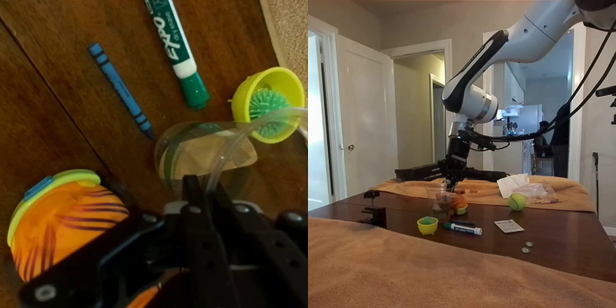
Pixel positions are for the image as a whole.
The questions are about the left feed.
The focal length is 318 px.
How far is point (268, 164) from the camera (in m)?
0.298
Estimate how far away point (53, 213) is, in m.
0.193
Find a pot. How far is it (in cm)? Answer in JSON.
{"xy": [242, 98], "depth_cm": 24.7}
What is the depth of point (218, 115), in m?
0.274
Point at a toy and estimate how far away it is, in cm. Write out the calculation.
Position in the image: (67, 236)
Edges: (10, 247), (103, 186)
Size in pixels = √((103 − 10)² + (247 − 186)²) = 111 px
Actual size ≈ 6.7 cm
Depth = focal length × actual size ÷ size in pixels = 318 × 6.7 ÷ 111 = 19.2 cm
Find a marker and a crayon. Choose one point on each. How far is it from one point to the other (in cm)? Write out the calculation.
Marker: pixel (174, 43), depth ≈ 22.8 cm
Crayon: pixel (124, 93), depth ≈ 23.6 cm
Gap in the image plane ≈ 5.0 cm
Depth gap = 23.6 − 22.8 = 0.8 cm
Straight-line distance = √(gap in the image plane² + depth gap²) = √(5.0² + 0.8²) = 5.1 cm
